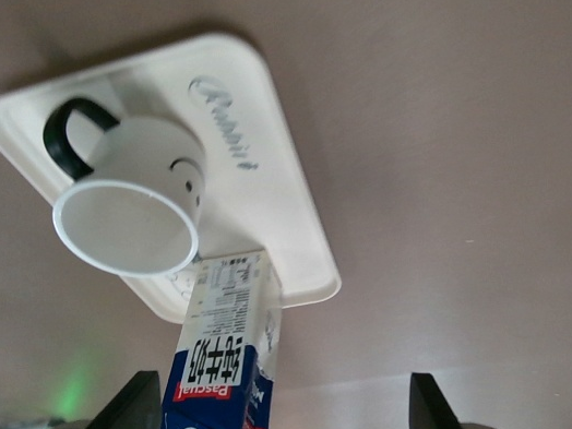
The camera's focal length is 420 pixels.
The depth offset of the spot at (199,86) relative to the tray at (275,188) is -6 cm.
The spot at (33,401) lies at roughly 70 cm from the camera.
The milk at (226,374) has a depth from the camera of 34 cm.
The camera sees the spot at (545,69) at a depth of 30 cm.
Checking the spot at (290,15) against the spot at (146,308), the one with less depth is the spot at (290,15).
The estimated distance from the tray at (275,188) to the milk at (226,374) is 16 cm.
